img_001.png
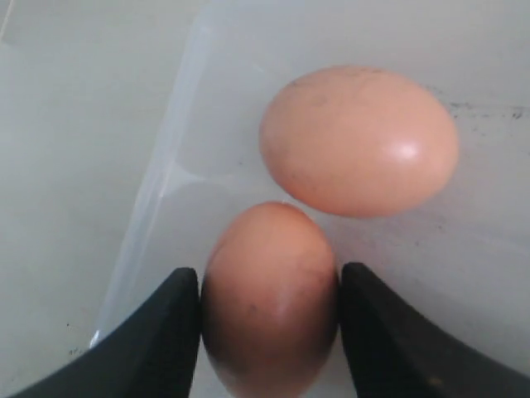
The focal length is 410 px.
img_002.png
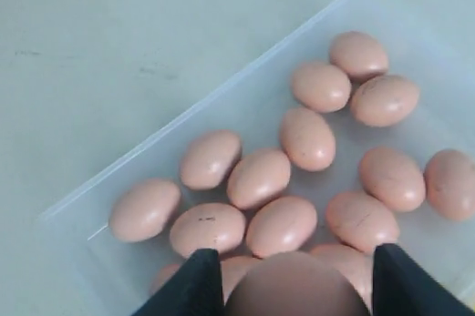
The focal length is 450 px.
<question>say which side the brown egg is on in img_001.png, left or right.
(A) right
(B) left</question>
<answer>(A)</answer>
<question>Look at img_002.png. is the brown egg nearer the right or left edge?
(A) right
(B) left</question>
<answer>(B)</answer>
